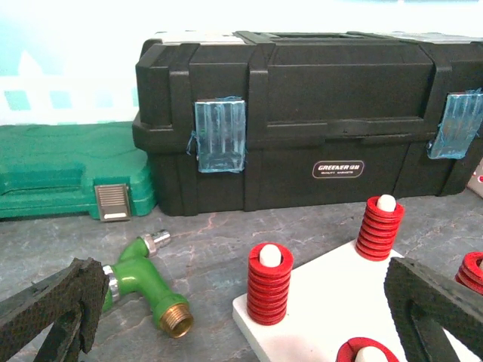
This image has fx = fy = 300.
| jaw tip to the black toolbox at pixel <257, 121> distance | 21.7 cm |
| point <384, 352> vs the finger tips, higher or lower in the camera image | lower |
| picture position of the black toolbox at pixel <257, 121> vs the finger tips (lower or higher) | higher |
